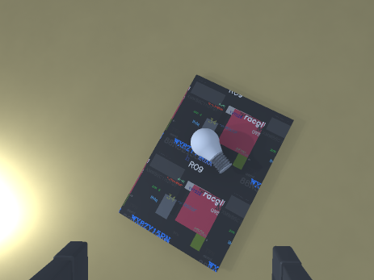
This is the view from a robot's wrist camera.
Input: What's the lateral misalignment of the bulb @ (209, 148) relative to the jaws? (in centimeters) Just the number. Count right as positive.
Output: +1.3
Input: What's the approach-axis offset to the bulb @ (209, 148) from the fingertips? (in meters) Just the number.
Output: 0.199
